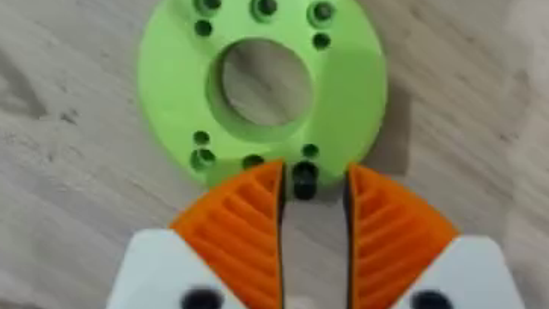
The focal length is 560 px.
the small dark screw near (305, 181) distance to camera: 203 mm
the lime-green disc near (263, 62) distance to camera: 210 mm
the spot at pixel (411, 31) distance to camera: 202 mm
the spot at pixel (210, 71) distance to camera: 198 mm
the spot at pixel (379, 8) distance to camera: 200 mm
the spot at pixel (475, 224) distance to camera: 228 mm
